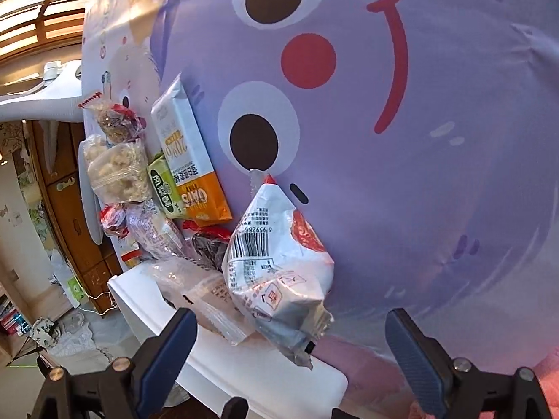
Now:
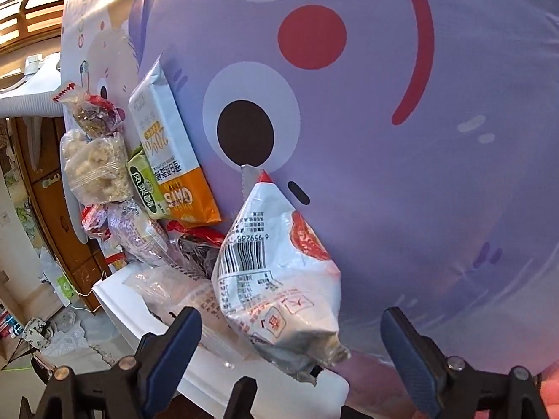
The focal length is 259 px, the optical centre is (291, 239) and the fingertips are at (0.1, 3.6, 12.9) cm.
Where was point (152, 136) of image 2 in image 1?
[172, 143]
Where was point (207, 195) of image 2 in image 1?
[220, 196]
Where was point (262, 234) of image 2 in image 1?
[266, 227]
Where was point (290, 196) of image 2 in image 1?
[291, 196]
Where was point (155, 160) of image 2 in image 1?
[174, 164]
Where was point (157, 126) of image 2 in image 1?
[177, 134]
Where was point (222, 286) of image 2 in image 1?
[230, 268]
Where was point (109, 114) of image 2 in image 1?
[132, 122]
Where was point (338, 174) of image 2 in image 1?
[332, 177]
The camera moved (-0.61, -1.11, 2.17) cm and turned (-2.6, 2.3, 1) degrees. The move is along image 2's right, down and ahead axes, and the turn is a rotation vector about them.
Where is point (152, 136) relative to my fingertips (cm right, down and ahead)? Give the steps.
Match in image 1: (172, 143)
Lens distortion: too large to triangulate
Estimated depth ≈ 14.7 cm
Right of the camera ≈ -9.4 cm
Down from the camera ≈ -7.0 cm
Offset = (right, down, depth) - fingertips = (-9.4, -7.0, 14.7) - (0.1, 3.6, 12.9) = (-9.5, -10.6, 1.8) cm
Between the fingers? no
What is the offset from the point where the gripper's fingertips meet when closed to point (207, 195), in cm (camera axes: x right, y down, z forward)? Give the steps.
Match in image 1: (220, 196)
Lens distortion: small
With the camera's turn undone = (220, 196) rotated by (2.6, -2.3, -1) degrees = (207, 185)
Parallax in y = 185 - 195 = -10 px
Pixels from centre = 185 - 239 = -54 px
Depth = (focal length · move down - pixels from centre · move ahead) / parallax = (259 · (-1.11) - (-54) · 2.17) / (-10) = (-287.49 - (-117.18)) / (-10) = -170.31 / (-10) = 17.0 cm
Right of the camera ≈ -5.8 cm
Down from the camera ≈ -3.0 cm
Offset = (right, down, depth) - fingertips = (-5.8, -3.0, 17.0) - (0.1, 3.6, 12.9) = (-5.9, -6.6, 4.1) cm
Between the fingers? no
